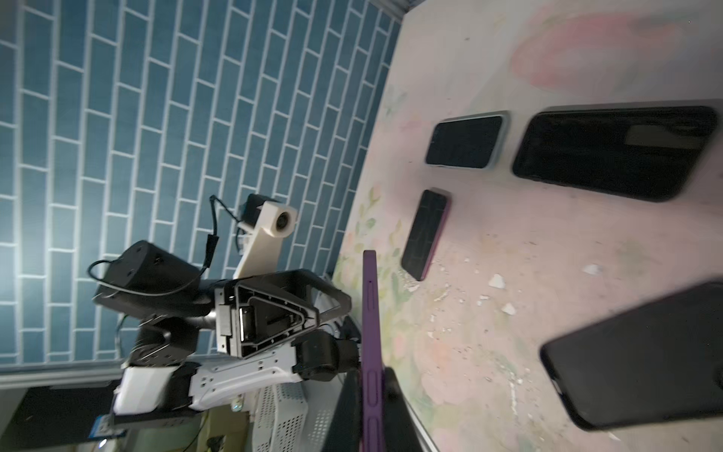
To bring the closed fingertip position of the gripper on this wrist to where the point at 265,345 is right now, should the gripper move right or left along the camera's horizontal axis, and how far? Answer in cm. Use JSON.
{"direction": "left", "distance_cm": 8.7}

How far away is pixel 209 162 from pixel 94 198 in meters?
0.227

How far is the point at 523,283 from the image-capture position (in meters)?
0.305

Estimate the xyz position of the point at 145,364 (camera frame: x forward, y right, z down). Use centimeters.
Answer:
(27.5, -24.1, 12.9)

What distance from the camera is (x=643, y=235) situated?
22.5 centimetres

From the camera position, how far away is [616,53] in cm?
26.2

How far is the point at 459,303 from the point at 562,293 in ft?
0.438

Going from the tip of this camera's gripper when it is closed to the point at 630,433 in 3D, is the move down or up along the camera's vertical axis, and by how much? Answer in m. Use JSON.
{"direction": "down", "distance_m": 0.105}

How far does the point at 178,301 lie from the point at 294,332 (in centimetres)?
11.8

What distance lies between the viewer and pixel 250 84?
591mm

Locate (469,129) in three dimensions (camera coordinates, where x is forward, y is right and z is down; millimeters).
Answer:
(396, 159, -155)

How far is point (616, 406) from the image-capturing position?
0.730ft

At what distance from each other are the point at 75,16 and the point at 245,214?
56.2cm

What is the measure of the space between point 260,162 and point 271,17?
0.986 ft

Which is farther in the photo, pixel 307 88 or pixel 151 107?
pixel 307 88

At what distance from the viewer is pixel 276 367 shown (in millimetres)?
460

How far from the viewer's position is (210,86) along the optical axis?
0.560 metres

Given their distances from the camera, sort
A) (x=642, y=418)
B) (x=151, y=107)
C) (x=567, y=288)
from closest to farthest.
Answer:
(x=642, y=418), (x=567, y=288), (x=151, y=107)

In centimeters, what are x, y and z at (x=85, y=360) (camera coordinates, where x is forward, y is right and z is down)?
(61.4, -68.5, 27.8)

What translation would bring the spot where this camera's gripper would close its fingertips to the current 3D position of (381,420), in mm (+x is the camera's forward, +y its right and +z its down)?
(-22, 5, -2)

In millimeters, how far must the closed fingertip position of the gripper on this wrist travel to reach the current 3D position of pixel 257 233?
186

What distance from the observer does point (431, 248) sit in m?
0.433

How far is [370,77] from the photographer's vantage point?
0.707 m

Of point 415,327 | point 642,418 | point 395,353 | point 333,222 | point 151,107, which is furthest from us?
point 333,222

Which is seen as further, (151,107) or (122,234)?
(122,234)

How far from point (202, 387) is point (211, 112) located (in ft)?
1.733

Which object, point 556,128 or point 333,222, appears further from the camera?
point 333,222
